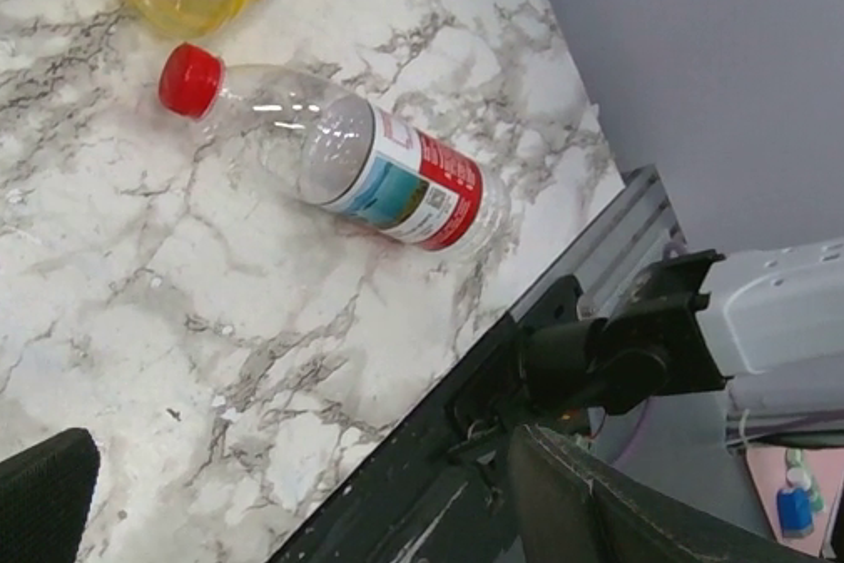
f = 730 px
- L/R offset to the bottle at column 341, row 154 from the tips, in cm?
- Right by 1.3 cm.
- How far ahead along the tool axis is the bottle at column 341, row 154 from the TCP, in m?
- 0.243 m.
